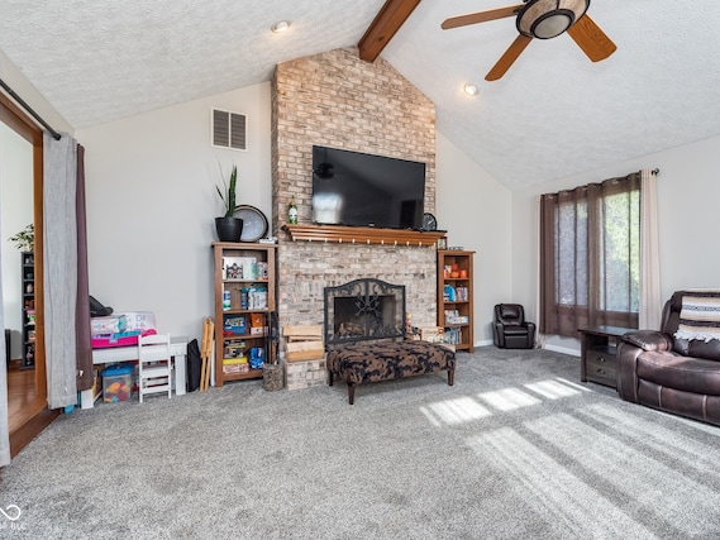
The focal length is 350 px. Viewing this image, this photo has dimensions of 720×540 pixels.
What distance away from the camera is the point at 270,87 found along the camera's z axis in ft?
14.5

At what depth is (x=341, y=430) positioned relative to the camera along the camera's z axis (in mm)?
2645

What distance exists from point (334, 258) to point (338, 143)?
4.64ft

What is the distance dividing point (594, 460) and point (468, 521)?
3.46ft

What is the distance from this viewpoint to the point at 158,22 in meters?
2.67

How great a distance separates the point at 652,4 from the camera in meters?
2.62

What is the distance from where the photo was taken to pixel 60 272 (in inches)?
115

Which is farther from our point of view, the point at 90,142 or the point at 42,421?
the point at 90,142

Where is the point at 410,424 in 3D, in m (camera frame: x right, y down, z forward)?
(0.40, 1.20, 2.72)

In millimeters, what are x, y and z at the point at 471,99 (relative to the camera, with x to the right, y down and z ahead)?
(1422, -2171, 4419)

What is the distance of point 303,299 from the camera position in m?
4.08

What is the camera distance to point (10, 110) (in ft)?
8.12

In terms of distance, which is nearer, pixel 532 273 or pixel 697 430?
pixel 697 430

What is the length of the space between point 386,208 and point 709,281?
3.51 metres

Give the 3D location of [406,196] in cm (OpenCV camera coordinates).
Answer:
(61, -94, 447)

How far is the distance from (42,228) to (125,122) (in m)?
1.50

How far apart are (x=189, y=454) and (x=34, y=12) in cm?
285

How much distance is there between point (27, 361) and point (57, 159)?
2.68 m

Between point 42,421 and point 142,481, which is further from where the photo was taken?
point 42,421

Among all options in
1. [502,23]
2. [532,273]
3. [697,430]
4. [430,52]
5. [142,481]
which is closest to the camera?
[142,481]

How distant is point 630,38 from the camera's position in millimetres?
2925

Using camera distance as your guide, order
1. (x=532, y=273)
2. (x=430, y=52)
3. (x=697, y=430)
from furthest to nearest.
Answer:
(x=532, y=273) > (x=430, y=52) > (x=697, y=430)

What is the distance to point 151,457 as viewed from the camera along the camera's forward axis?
90.8 inches
